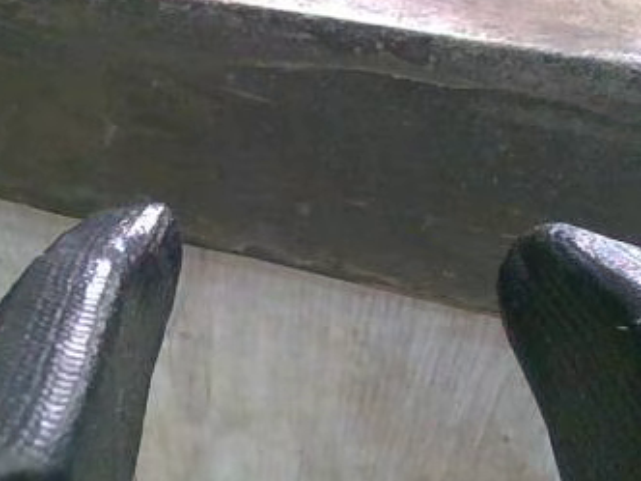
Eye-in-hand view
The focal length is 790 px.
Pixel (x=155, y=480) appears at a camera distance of 362 millimeters.
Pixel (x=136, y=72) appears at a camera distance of 198 millimeters.
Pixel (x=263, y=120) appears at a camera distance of 196 millimeters.
